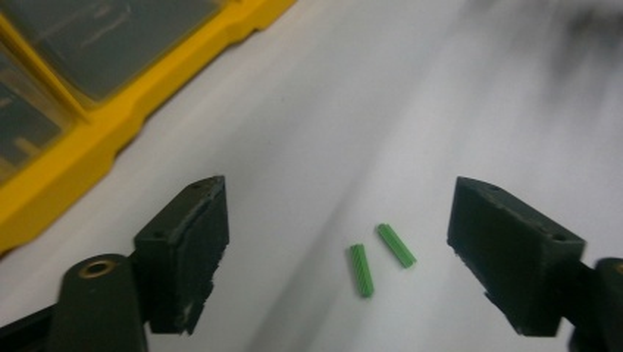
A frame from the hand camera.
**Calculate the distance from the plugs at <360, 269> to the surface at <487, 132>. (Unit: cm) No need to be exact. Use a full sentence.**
The segment joining the plugs at <360, 269> and the surface at <487, 132> has a length of 13 cm.

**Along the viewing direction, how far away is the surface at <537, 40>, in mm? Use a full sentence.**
The surface at <537, 40> lies at roughly 260 mm from the camera.

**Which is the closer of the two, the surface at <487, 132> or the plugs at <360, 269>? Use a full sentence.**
Of the two, the surface at <487, 132> and the plugs at <360, 269>, the one nearest the camera is the plugs at <360, 269>.

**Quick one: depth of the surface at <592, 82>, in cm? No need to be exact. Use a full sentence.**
The surface at <592, 82> lies at roughly 24 cm from the camera.

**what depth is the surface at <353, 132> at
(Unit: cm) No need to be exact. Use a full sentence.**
The z-distance from the camera to the surface at <353, 132> is 20 cm.

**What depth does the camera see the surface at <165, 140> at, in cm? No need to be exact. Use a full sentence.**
From the lens, the surface at <165, 140> is about 19 cm away.

